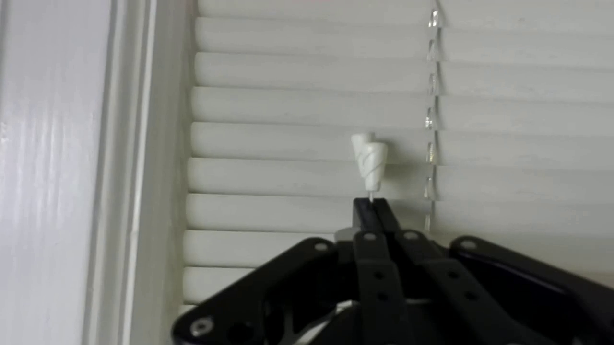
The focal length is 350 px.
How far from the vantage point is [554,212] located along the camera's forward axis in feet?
0.625

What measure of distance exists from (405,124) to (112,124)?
14.5 centimetres

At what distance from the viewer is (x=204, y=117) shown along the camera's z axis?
189 millimetres

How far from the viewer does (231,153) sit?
189mm

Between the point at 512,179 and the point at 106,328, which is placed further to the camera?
the point at 512,179

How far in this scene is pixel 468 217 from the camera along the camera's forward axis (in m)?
0.189

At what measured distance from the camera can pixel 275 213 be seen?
0.187 meters

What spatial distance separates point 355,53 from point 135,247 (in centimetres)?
14.7

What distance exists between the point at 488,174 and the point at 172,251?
172 mm

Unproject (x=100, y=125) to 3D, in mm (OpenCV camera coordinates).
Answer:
(-95, -23, 162)

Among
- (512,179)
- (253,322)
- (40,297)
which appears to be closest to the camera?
(253,322)

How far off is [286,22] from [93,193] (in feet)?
0.417

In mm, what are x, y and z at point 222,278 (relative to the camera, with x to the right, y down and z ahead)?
(-46, 55, 186)

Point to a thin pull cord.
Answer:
(371, 195)

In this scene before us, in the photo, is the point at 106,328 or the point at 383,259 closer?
the point at 383,259

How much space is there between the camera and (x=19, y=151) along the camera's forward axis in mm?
156

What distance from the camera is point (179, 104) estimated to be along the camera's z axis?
182 millimetres

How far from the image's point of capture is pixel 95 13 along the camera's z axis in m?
0.163
